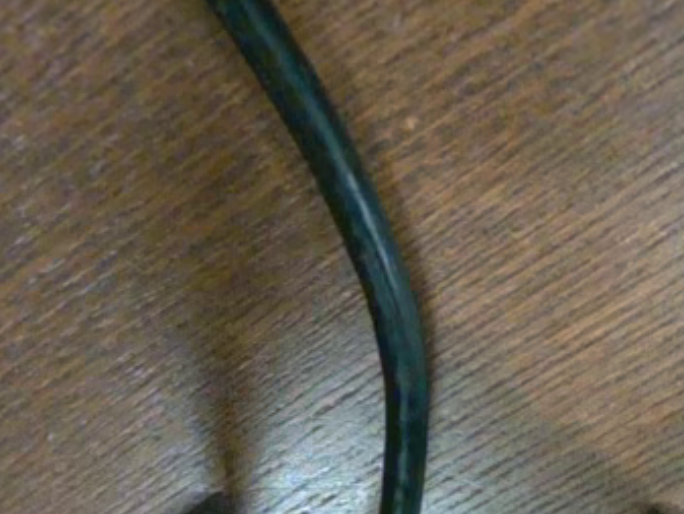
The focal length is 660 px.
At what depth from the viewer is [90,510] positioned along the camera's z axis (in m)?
0.113

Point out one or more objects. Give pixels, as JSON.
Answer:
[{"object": "cable", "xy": [396, 380]}]

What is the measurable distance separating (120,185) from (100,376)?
0.030 m

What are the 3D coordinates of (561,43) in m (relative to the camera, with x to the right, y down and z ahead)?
(0.026, -0.025, 0.075)

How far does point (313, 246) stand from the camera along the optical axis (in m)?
0.090

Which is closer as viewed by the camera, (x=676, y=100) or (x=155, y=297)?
(x=676, y=100)

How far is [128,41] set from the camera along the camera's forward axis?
0.085 m

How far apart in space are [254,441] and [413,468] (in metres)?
0.026

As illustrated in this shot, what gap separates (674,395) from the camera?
3.46 inches

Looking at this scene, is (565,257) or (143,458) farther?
(143,458)

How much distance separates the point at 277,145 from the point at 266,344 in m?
0.028

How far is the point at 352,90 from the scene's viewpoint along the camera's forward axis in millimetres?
82

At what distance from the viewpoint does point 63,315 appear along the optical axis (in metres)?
0.100

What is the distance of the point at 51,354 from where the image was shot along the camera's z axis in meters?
0.103

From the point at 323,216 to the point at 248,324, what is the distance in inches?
0.77

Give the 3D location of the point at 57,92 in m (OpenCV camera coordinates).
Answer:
(-0.034, -0.020, 0.088)

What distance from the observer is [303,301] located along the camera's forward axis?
93 millimetres
